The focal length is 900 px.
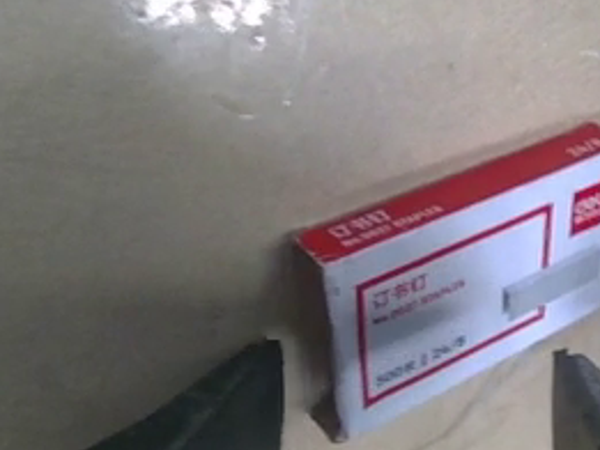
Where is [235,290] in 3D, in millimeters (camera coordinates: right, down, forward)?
(-9, 10, 144)

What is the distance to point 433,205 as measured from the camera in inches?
5.86

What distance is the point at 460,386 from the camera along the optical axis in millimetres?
187

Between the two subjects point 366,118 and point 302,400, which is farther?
point 302,400

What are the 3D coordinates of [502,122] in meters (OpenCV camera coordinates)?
(0.036, -0.018, 0.157)

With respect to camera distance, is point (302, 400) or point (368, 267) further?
point (302, 400)

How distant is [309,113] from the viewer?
0.445 ft

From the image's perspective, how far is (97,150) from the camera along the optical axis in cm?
12.2

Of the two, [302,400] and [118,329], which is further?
[302,400]

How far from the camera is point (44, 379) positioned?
0.134 m

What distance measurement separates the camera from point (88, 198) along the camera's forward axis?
12.5cm

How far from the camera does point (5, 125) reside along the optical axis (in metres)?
0.115

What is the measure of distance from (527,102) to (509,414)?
8.0cm

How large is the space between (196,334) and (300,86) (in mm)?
42

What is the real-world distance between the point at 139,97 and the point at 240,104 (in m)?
0.014

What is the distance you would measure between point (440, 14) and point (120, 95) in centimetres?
5.1

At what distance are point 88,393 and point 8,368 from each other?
0.013m

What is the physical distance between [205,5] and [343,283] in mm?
47

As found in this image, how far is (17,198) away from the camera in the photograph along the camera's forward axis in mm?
120

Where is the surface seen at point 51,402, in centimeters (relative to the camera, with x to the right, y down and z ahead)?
(-3.5, 2.6, 13.7)

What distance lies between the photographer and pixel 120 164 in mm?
124
